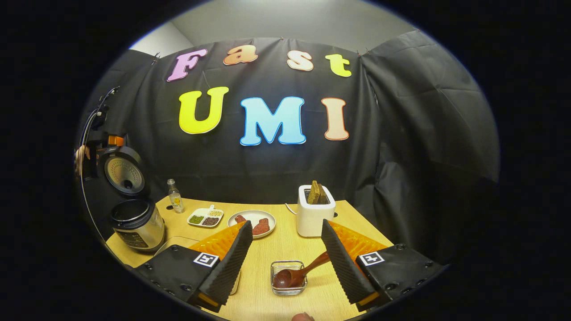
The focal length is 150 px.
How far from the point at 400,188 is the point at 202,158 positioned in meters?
1.158

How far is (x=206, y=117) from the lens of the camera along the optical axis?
27.47 inches

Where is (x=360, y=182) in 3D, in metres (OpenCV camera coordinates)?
(0.461, 0.138, 0.823)

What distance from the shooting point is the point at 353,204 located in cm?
84.3

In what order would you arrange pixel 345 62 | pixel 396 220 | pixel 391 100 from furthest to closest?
pixel 345 62
pixel 391 100
pixel 396 220

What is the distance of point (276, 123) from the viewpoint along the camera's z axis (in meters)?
0.760

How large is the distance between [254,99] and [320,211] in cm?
72.8

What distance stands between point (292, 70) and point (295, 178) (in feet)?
2.585

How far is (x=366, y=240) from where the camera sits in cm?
8.8

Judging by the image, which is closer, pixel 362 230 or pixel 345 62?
pixel 362 230

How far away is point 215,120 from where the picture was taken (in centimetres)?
70.1

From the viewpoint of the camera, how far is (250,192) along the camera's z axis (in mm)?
808

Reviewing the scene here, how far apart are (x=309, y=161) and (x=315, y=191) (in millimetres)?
385

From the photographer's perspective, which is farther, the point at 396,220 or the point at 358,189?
the point at 358,189

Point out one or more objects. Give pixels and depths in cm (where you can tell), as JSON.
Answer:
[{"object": "chopstick holder", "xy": [290, 292]}, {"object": "wooden table", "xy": [286, 243], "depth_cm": 43.0}, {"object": "open rice cooker", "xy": [137, 223]}]

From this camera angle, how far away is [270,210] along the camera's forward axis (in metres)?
0.689

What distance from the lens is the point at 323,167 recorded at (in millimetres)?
832

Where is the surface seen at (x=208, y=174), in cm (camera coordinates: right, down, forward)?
(-47.1, 7.1, 75.2)
